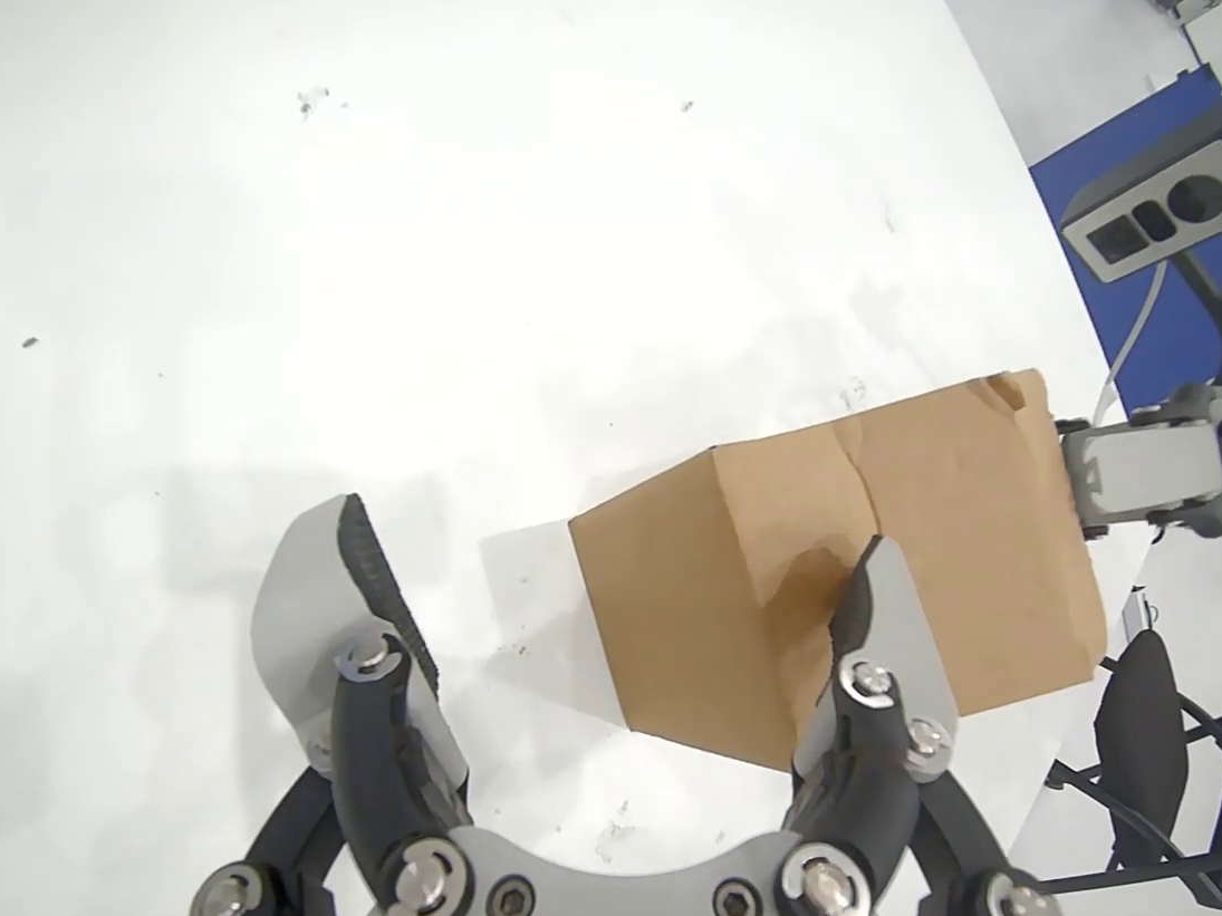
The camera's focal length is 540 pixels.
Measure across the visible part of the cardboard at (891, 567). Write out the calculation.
Actual size: about 14.1 cm
Edges: (605, 649), (1075, 515)
Apparent size = sqrt((1075 - 605)^2 + (649 - 515)^2) = 489 px
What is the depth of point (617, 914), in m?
0.055
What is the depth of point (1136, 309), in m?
1.016
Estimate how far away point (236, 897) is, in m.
0.068
